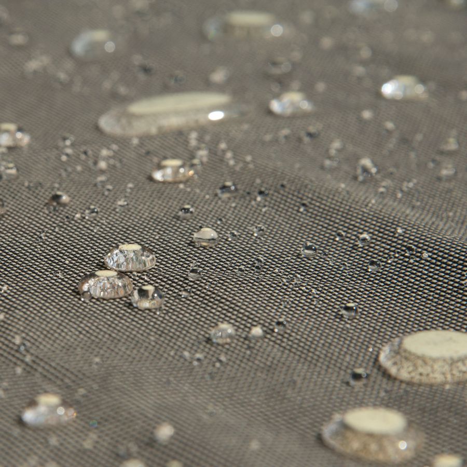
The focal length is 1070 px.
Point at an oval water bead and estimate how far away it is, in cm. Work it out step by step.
Position in the image: (169, 113)
Opposite edges: (97, 123), (244, 105)
Apparent size = sqrt((244 - 97)**2 + (123 - 105)**2) = 148 px
Physical size ~ 1.7 cm
Depth = focal length * physical size / apparent size = 1070 * 1.7 / 148 = 12.3 cm
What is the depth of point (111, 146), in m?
0.114
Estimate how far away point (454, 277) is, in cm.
9.6
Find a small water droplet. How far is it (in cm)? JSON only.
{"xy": [47, 411], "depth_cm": 8.2}
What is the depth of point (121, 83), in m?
0.128
